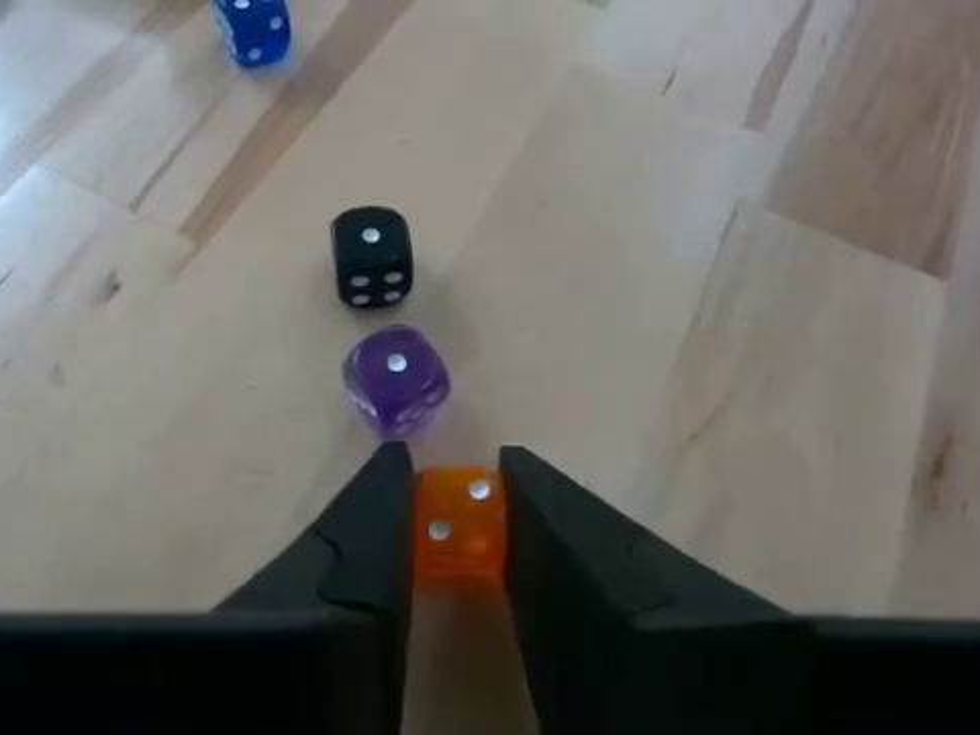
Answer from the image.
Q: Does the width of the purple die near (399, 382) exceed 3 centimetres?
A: no
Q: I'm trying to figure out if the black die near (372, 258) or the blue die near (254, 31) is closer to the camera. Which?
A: black die
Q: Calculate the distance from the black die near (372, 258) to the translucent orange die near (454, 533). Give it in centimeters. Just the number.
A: 4.6
